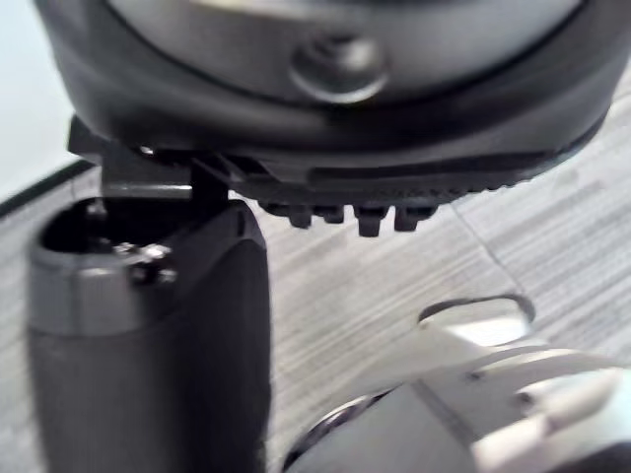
**Estimate the camera's range to the surface at <353, 317>. Report lengths in mm.**
564

**How far does the surface at <432, 184> lie from the point of view of this shot, in mm?**
70

**what is distance of the surface at <507, 161> to the camera
Report lengths in mm.**
64

**Would you say the surface at <89, 150> or the surface at <66, 100> is farther from the camera?**
surface at <66, 100>

**In terms of depth, which comes first from the camera: the surface at <249, 435> or the surface at <533, 432>?**
surface at <249, 435>

**How far off is the surface at <66, 100> from the surface at <353, 317>, in mm?**
1001

**Estimate, in the real 3D scene, the distance from the surface at <249, 435> to the surface at <432, 184>. Report lengths in mm.**
77

